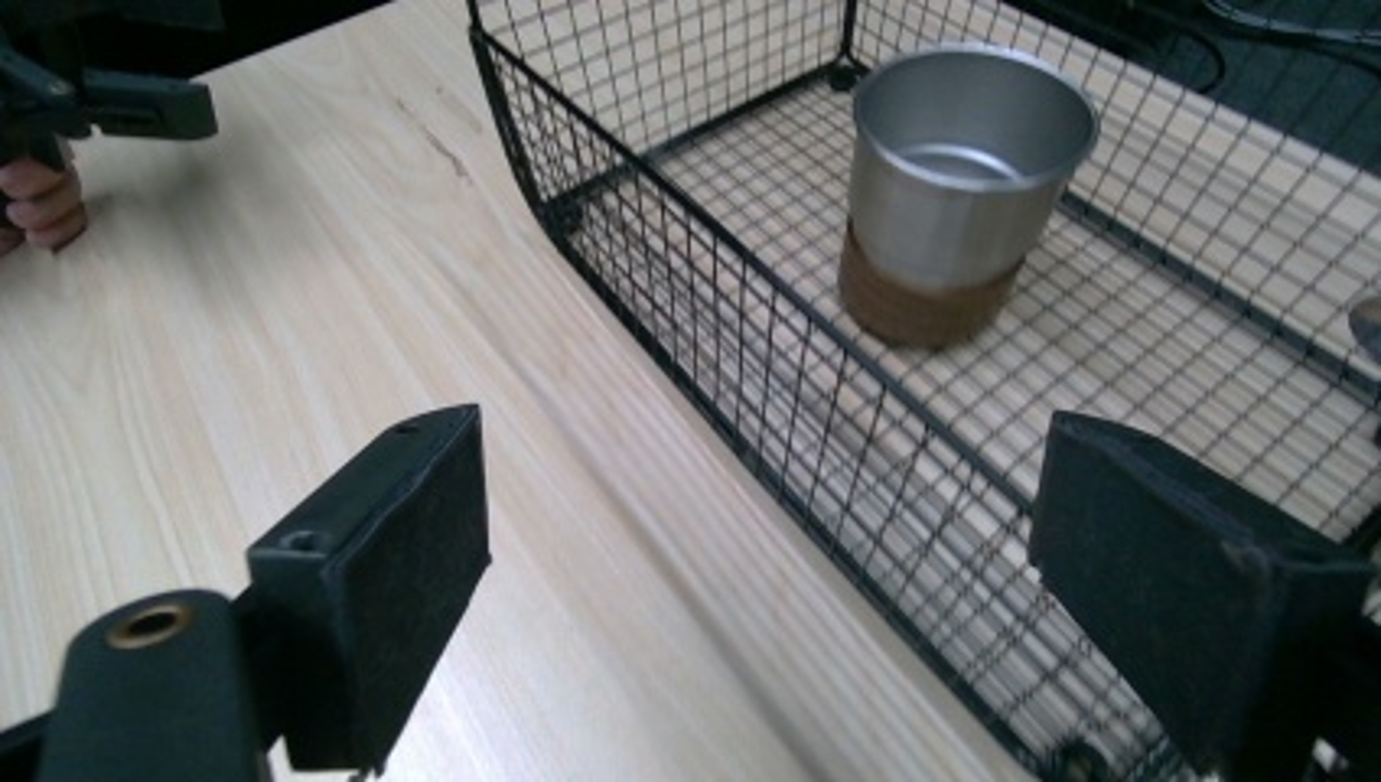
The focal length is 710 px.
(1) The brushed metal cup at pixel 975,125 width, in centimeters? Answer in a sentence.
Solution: A gripper closing on the brushed metal cup at pixel 975,125 needs an opening of about 6.4 cm.
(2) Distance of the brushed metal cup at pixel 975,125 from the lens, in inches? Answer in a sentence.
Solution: The distance from the camera to the brushed metal cup at pixel 975,125 is 10.7 in.
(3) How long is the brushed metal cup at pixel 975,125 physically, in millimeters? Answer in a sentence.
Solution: The real-world length of the brushed metal cup at pixel 975,125 comes to approximately 106 mm.
